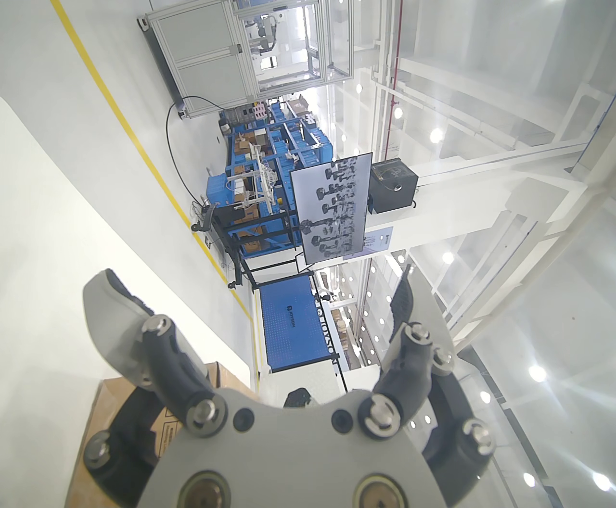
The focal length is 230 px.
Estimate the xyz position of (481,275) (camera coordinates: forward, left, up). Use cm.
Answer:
(475.5, -398.4, -36.8)

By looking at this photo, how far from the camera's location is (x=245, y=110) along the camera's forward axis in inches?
193.97

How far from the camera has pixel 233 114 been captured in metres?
4.836

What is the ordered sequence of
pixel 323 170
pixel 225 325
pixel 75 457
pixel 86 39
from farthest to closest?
1. pixel 225 325
2. pixel 323 170
3. pixel 86 39
4. pixel 75 457

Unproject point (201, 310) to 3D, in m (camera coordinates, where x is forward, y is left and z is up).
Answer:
(2.026, 0.818, -0.459)

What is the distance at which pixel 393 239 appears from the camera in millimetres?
3763

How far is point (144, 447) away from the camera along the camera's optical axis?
0.220 feet

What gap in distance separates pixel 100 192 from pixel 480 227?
514.7 cm

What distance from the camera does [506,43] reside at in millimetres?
3149

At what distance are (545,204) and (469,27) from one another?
319.2 centimetres

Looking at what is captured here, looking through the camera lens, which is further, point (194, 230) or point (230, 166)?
point (230, 166)

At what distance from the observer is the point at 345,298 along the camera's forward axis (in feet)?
20.915

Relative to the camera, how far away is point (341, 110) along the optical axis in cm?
567.0

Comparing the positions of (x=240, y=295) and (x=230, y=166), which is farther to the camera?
(x=230, y=166)

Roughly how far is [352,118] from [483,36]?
280.2 centimetres

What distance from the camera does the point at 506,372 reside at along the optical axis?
490.4 centimetres

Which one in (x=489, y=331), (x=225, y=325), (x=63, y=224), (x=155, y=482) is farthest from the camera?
(x=489, y=331)

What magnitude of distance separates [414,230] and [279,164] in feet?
8.052

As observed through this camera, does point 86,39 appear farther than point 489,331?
No

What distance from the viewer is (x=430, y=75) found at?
421.4 centimetres

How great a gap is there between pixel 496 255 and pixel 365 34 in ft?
16.840

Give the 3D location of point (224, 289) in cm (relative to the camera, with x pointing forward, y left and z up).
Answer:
(273.3, 82.5, -37.1)

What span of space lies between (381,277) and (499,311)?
2692 mm
